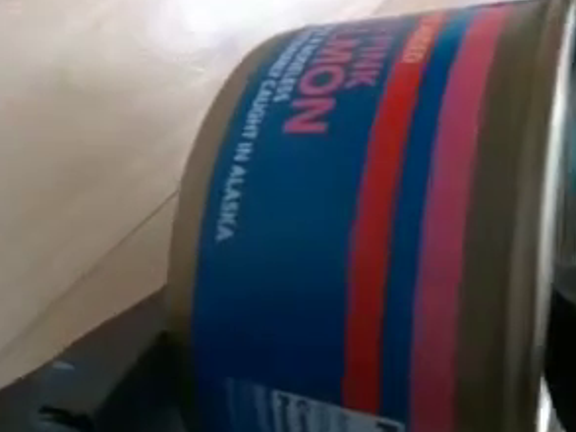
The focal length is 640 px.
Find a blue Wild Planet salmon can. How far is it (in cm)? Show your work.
Position in the image: (380, 193)
Opposite edges: (170, 268), (549, 270)
Size in pixels = √((549 - 170)² + (270 - 268)²) = 379 px
Physical size ≈ 4.6 cm
Depth = focal length × physical size / size in pixels = 640 × 4.6 / 379 = 7.8 cm
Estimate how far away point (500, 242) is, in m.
0.07
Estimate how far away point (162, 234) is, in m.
0.13
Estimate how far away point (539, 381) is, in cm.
7.2
